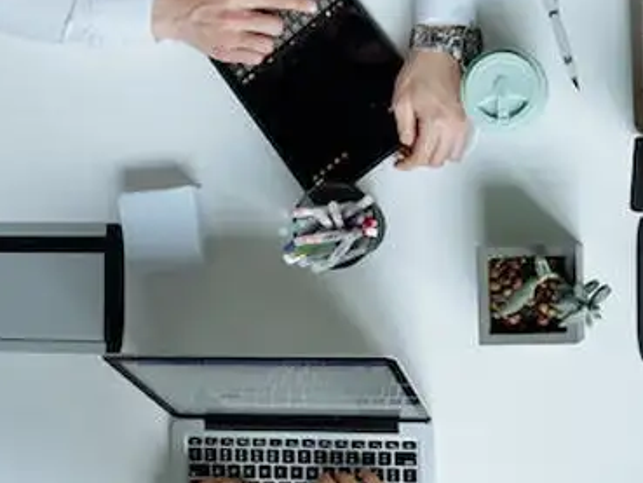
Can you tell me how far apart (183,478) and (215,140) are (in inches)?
13.7

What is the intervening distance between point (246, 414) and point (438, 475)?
203mm

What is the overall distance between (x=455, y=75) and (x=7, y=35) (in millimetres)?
471

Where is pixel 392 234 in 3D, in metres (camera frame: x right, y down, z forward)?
(0.07, -0.01, 1.22)

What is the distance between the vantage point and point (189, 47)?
1.27m

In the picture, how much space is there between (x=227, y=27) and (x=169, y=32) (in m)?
0.07

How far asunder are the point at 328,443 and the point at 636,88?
46 cm

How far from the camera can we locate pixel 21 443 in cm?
134

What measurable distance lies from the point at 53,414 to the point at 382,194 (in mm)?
421

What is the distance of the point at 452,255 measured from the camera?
1.21 metres

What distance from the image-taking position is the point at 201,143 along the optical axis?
128cm

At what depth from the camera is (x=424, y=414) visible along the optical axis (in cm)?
120

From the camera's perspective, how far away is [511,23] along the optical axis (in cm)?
119

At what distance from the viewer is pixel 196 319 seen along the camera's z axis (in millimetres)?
1282

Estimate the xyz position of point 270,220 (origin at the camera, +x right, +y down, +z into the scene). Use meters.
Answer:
(-0.05, -0.02, 1.26)

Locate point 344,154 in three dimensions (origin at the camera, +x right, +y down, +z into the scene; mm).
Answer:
(23, -86, 1227)

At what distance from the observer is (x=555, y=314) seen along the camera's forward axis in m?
1.14

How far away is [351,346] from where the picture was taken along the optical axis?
124 cm
